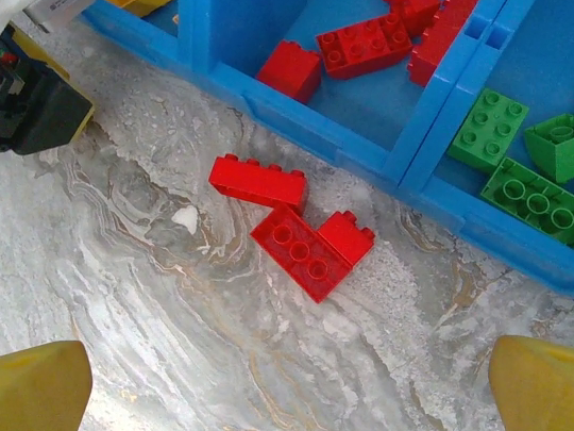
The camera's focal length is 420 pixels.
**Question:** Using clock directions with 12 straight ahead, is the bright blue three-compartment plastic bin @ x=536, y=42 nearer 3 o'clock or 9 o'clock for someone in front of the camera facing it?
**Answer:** 9 o'clock

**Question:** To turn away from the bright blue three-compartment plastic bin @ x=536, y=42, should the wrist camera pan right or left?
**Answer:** left

